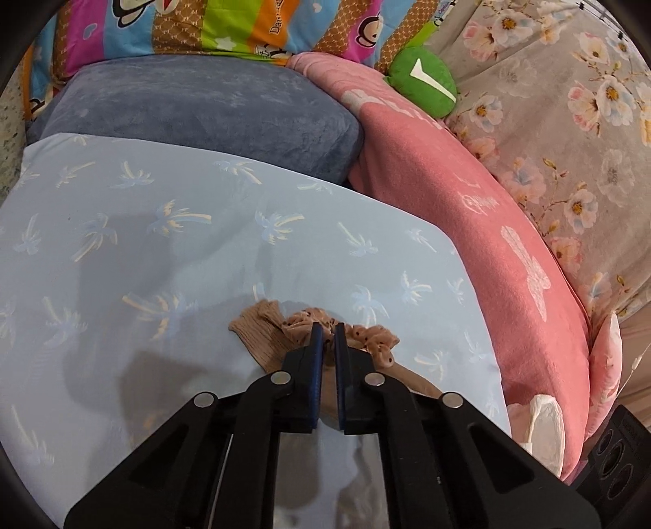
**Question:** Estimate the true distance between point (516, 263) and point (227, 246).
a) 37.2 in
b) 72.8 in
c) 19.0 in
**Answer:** c) 19.0 in

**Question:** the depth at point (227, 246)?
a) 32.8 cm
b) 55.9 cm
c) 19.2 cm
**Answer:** c) 19.2 cm

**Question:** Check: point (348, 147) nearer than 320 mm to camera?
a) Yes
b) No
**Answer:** b) No

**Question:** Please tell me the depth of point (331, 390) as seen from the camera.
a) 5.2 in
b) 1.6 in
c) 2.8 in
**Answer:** a) 5.2 in

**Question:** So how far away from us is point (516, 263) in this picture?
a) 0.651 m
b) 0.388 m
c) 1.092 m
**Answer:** b) 0.388 m

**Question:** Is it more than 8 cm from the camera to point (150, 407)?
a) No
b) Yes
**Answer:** b) Yes

